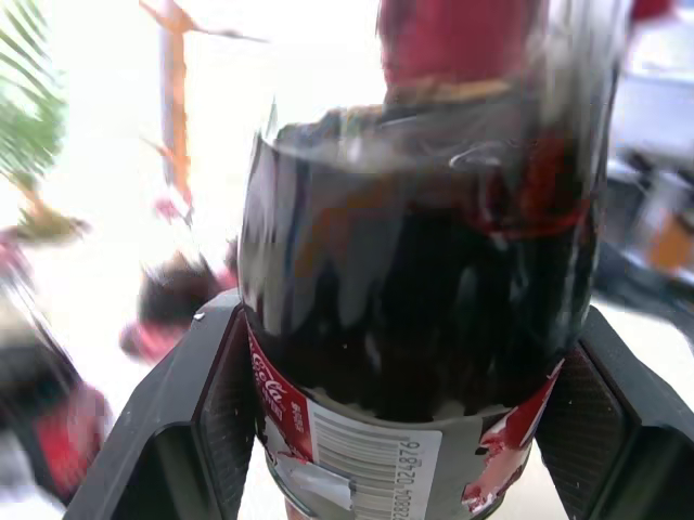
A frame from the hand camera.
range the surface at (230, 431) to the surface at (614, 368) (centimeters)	6
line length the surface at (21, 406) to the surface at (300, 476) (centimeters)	18
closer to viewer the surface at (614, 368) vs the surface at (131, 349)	surface at (614, 368)
